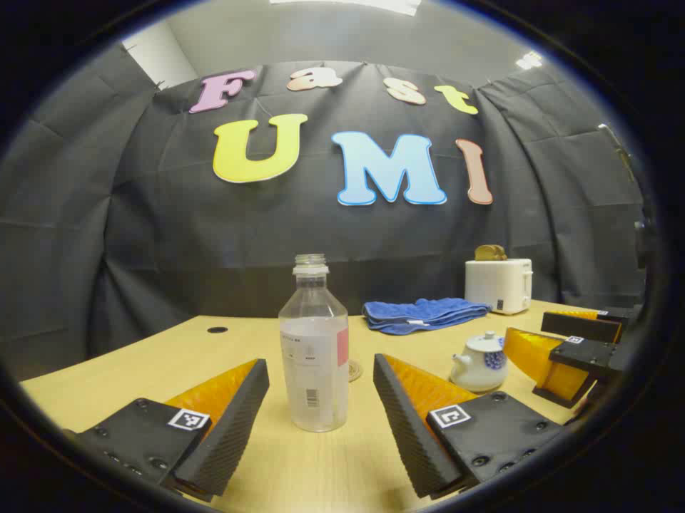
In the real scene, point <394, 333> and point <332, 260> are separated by 12 inches, point to point.
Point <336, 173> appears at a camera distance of 27 inches.
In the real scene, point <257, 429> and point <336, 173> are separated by 29 inches, point to point.
